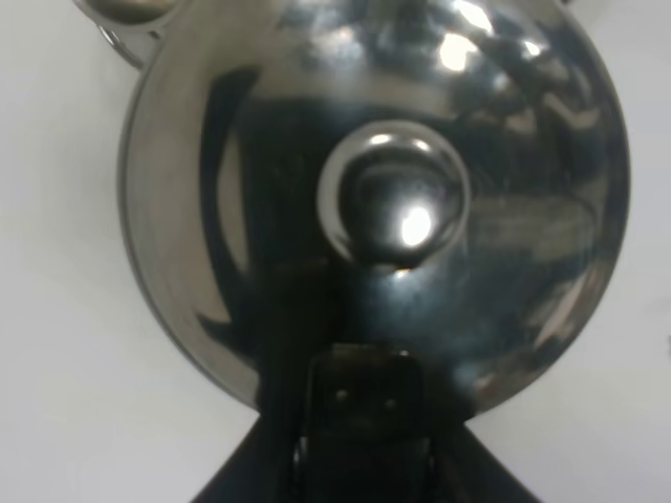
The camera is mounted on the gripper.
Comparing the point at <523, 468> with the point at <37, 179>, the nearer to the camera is the point at <523, 468>.
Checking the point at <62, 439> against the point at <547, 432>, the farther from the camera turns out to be the point at <62, 439>.
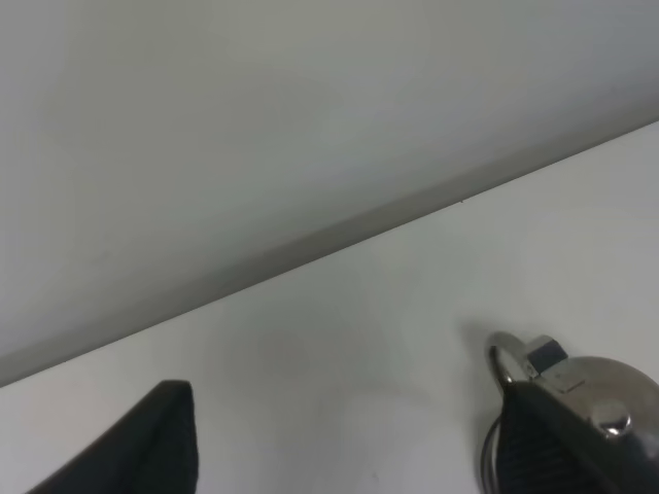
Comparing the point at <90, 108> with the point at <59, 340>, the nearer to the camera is the point at <90, 108>.
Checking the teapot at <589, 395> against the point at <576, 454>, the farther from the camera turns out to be the teapot at <589, 395>.
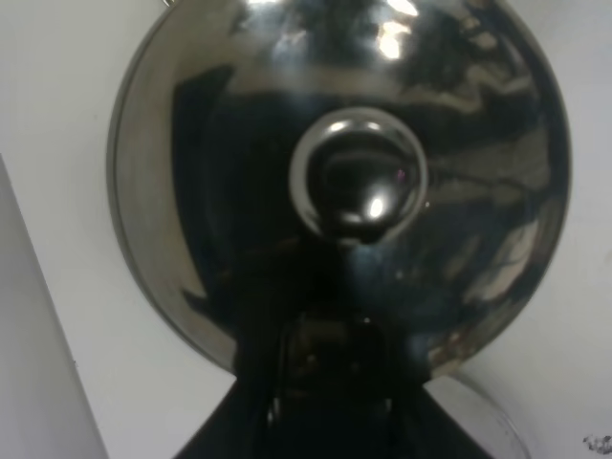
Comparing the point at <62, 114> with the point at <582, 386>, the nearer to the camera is the point at <582, 386>.
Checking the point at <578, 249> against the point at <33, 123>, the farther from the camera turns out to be the point at <33, 123>.
